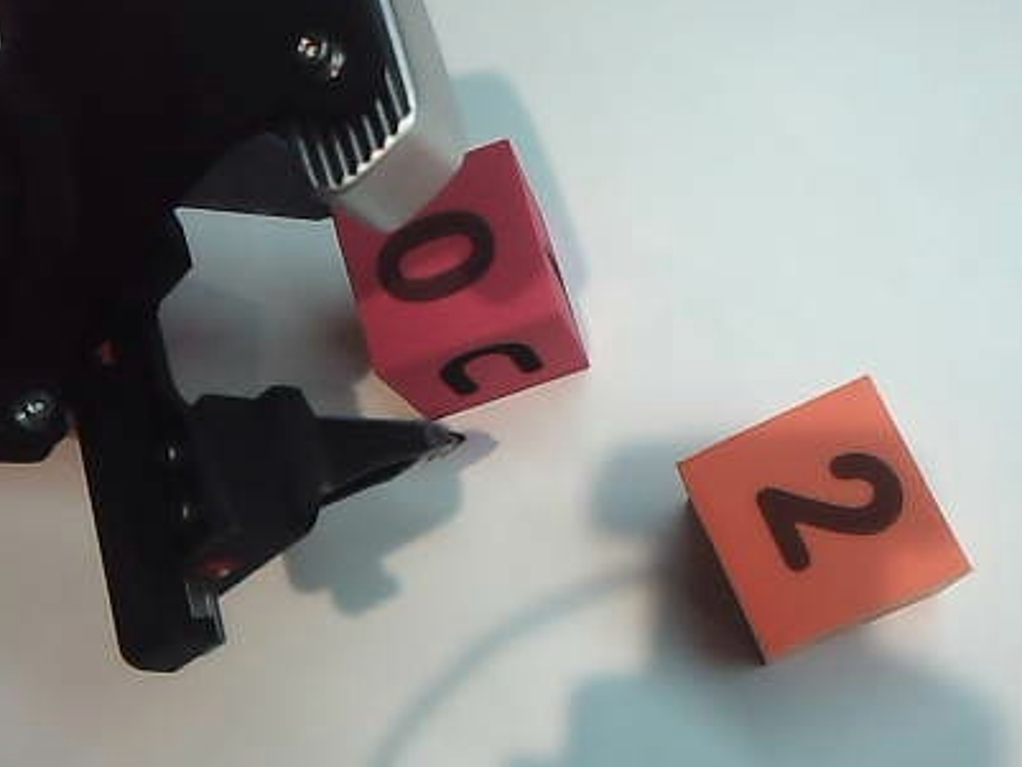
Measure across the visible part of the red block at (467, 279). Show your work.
Physical span ~ 5.3 cm
Endpoints: (359, 315), (552, 251)
Span in the image = sqrt((552 - 359)**2 + (315 - 251)**2) = 203 px
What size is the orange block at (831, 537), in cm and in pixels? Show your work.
Physical span ~ 5.1 cm
Endpoints: (776, 418), (869, 617)
Span in the image = sqrt((869 - 776)**2 + (617 - 418)**2) = 220 px
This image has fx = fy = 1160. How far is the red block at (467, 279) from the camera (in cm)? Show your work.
Distance = focal length * physical span / span in the image = 1160 * 5.3 / 203 = 30.3 cm
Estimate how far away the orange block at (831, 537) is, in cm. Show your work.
Distance = focal length * physical span / span in the image = 1160 * 5.1 / 220 = 26.9 cm
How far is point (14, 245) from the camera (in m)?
0.205
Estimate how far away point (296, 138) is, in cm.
18.4
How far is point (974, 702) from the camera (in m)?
0.303
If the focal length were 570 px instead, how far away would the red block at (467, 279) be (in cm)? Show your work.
Distance = focal length * physical span / span in the image = 570 * 5.3 / 203 = 14.9 cm
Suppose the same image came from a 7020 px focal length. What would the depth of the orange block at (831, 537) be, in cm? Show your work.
Distance = focal length * physical span / span in the image = 7020 * 5.1 / 220 = 162.7 cm
